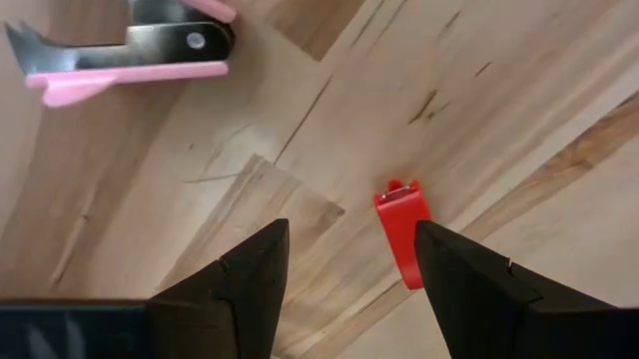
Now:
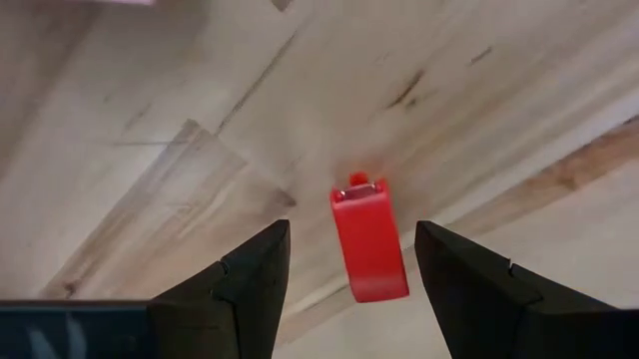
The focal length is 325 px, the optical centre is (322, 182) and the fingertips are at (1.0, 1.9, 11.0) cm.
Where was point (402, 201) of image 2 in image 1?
[435, 197]
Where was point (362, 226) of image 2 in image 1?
[404, 222]
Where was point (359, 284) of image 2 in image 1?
[409, 272]
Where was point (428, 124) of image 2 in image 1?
[447, 130]
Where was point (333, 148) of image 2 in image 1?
[371, 161]
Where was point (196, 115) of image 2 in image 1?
[258, 150]
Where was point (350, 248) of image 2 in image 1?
[396, 242]
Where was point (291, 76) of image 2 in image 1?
[330, 110]
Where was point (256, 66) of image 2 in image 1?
[302, 106]
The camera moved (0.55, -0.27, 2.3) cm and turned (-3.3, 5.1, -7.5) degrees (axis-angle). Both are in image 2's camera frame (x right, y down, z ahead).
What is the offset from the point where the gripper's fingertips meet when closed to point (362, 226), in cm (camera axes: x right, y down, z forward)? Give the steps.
Same point in image 1: (404, 222)
Lens distortion: small
Without the rotation = (404, 222) rotated by (3.3, -5.1, 7.5) degrees = (369, 211)
Disparity in y = 211 − 226 = -15 px
Pixels from centre = 211 − 182 = 29 px
Depth = (focal length × move down − pixels from centre × move ahead) / disparity = (325 × (-0.27) − 29 × 2.3) / (-15) = (-87.75 − 66.7) / (-15) = -154.45 / (-15) = 10.3 cm
Right of the camera = (x − centre x) × depth / focal length = (362 − 322) × 10.3 / 325 = 1.3 cm
Down from the camera = (y − centre y) × depth / focal length = (226 − 182) × 10.3 / 325 = 1.4 cm
Offset = (right, down, depth) − fingertips = (1.3, 1.4, 10.3) − (1.0, 1.9, 11.0) = (0.3, -0.5, -0.7) cm
Between the fingers? yes
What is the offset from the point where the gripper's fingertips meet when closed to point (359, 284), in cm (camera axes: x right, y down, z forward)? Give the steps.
Same point in image 1: (409, 272)
Lens distortion: small
Without the rotation = (409, 272) rotated by (3.3, -5.1, 7.5) degrees = (367, 259)
Disparity in y = 259 − 284 = -25 px
Pixels from centre = 259 − 182 = 77 px
Depth = (focal length × move down − pixels from centre × move ahead) / disparity = (325 × (-0.27) − 77 × 2.3) / (-25) = (-87.75 − 177.1) / (-25) = -264.85 / (-25) = 10.6 cm
Right of the camera = (x − centre x) × depth / focal length = (359 − 322) × 10.6 / 325 = 1.2 cm
Down from the camera = (y − centre y) × depth / focal length = (284 − 182) × 10.6 / 325 = 3.3 cm
Offset = (right, down, depth) − fingertips = (1.2, 3.3, 10.6) − (1.0, 1.9, 11.0) = (0.2, 1.4, -0.4) cm
Between the fingers? maybe
